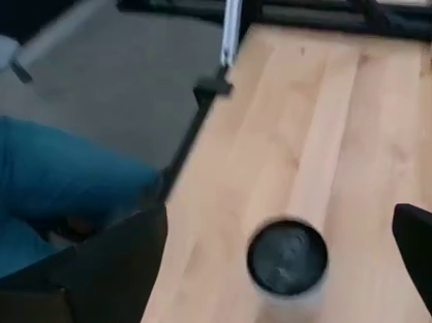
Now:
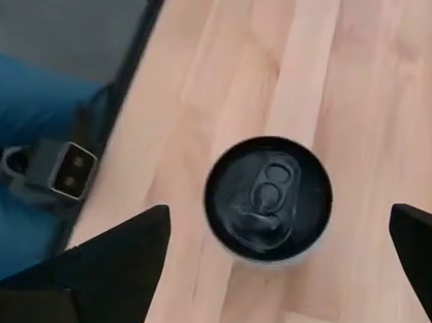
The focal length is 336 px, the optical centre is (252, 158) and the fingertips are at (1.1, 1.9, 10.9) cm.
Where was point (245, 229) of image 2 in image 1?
[271, 278]
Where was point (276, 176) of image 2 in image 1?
[294, 244]
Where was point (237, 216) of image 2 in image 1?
[269, 268]
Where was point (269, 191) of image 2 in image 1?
[289, 254]
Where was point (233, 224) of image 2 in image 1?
[263, 274]
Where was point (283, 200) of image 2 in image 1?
[298, 260]
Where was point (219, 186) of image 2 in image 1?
[258, 249]
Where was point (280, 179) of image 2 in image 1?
[297, 246]
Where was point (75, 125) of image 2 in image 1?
[142, 200]
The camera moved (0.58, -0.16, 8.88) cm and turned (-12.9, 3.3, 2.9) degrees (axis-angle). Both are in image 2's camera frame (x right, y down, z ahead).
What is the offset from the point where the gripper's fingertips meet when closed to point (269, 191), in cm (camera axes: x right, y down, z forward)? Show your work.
Match in image 1: (289, 254)
Lens distortion: small, but the parallax is too slight for a reliable depth
Depth ≈ 14.4 cm
Right of the camera = (x - centre x) * depth / focal length = (269 - 252) * 14.4 / 336 = 0.7 cm
Down from the camera = (y - centre y) * depth / focal length = (191 - 158) * 14.4 / 336 = 1.4 cm
Offset = (right, down, depth) - fingertips = (0.7, 1.4, 14.4) - (1.1, 1.9, 10.9) = (-0.4, -0.5, 3.5) cm
Between the fingers? no
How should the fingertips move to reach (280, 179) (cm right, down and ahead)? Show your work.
Match in image 1: (297, 246)
Lens distortion: small, but the parallax is too slight for a reliable depth
Depth ≈ 14.6 cm
Right of the camera = (x - centre x) * depth / focal length = (280 - 252) * 14.6 / 336 = 1.2 cm
Down from the camera = (y - centre y) * depth / focal length = (179 - 158) * 14.6 / 336 = 0.9 cm
Offset = (right, down, depth) - fingertips = (1.2, 0.9, 14.6) - (1.1, 1.9, 10.9) = (0.1, -1.0, 3.7) cm
Between the fingers? no
